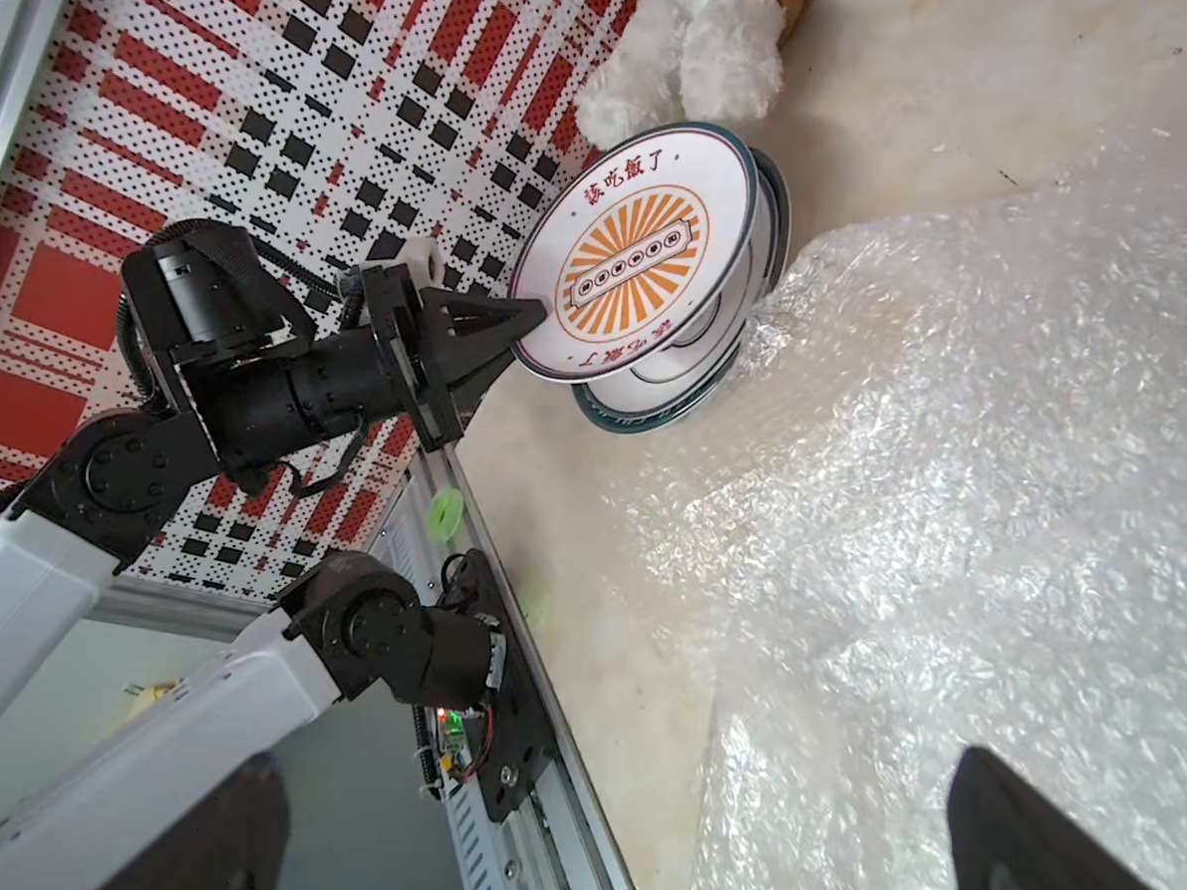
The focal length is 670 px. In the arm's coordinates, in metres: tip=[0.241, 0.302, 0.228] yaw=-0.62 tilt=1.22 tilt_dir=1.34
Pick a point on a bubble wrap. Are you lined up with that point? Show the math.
Bubble wrap: at (1111, 476)
Where the gripper would land, going straight down: (1076, 866)
Offset right in the picture ≈ 0.051 m
Offset up in the picture ≈ 0.111 m
Picture right, in the arm's axes = (cos(yaw), sin(yaw)) = (cos(-0.62), sin(-0.62)) = (0.814, -0.581)
Picture up, in the arm's axes = (-sin(yaw), cos(yaw)) = (0.581, 0.814)
Move = offset right × picture right + offset up × picture up = 0.051 × (0.814, -0.581) + 0.111 × (0.581, 0.814) = (0.106, 0.061) m
Goal = tip + move = (0.241, 0.302) + (0.106, 0.061) = (0.347, 0.363) m
Length of the move = √(0.106² + 0.061²) = 0.122 m
Lined up (within 0.02 m)? 0.122 ≥ 0.02, so no
